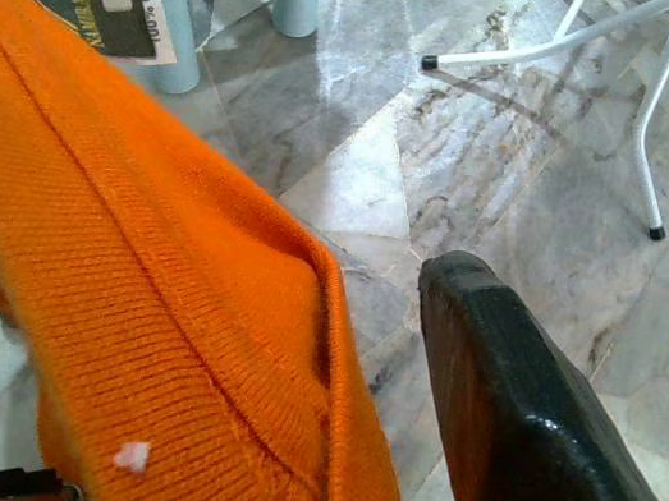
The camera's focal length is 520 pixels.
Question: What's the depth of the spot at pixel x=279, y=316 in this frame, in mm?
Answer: ~92 mm.

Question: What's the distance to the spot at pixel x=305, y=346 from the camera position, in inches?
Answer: ~3.7 in.

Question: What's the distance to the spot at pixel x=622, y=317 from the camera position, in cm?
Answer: ~91.8 cm.

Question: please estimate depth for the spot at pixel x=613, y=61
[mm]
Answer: ~1127 mm.

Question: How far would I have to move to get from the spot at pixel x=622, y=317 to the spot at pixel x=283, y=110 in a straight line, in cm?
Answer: ~71.0 cm.

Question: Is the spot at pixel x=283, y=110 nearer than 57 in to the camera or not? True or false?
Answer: True.

